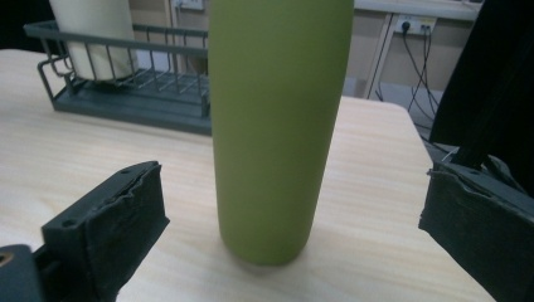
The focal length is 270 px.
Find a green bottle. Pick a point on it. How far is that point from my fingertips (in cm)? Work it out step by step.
Where the fingertips would meet: at (288, 166), depth ≈ 11.2 cm
Green bottle: at (275, 126), depth ≈ 13.0 cm
Forward = object depth − fingertip depth = 13.0 − 11.2 = 1.8 cm
Right of the fingertips ≈ -0.5 cm
Down from the fingertips ≈ -1.8 cm
Total distance = √(forward² + right² + down²) = √(1.8² + (-0.5)² + (-1.8)²) = 2.6 cm
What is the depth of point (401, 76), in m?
1.474
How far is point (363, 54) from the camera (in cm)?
147.6
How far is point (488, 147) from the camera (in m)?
1.186
